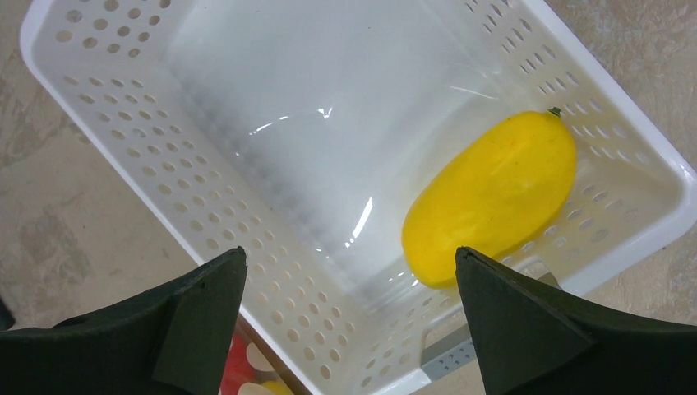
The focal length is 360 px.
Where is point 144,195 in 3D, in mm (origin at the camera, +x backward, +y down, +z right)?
(-202, -4, -120)

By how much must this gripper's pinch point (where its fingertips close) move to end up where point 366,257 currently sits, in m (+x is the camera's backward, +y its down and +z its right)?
(-0.119, 0.015, 0.010)

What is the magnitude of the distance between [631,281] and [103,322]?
0.899 feet

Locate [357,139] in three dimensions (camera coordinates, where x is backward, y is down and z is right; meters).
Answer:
(-0.248, -0.044, 0.001)

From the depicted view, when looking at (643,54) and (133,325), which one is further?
(643,54)

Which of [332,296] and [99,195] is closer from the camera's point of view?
[332,296]

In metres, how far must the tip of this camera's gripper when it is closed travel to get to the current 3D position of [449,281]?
0.095

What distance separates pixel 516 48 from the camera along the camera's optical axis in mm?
178

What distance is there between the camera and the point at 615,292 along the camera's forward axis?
22.8 centimetres

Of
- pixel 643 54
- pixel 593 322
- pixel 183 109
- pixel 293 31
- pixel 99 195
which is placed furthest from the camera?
pixel 99 195

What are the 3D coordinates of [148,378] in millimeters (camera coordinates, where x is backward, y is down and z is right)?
(-80, 40, -47)

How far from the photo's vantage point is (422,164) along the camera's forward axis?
240mm

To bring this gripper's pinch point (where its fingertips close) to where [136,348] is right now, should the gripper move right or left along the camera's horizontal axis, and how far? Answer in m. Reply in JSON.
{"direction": "left", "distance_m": 0.045}

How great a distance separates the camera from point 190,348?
101 mm

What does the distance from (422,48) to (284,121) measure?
0.351 feet

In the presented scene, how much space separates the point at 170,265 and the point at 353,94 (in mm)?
225

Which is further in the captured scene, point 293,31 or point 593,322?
point 293,31

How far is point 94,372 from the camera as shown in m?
0.064

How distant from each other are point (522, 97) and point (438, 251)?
10.6cm

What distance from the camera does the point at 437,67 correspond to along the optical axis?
0.223m

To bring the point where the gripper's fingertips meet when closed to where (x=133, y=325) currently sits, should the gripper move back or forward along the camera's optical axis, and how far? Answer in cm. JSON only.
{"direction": "back", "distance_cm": 7.2}

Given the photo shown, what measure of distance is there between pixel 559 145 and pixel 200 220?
0.208m

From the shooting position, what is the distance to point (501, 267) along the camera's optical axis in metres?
0.125

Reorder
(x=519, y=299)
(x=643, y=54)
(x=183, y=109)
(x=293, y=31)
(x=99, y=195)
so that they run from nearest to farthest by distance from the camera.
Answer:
(x=519, y=299), (x=643, y=54), (x=293, y=31), (x=183, y=109), (x=99, y=195)

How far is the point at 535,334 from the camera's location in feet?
0.288

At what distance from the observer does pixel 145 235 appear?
321 millimetres
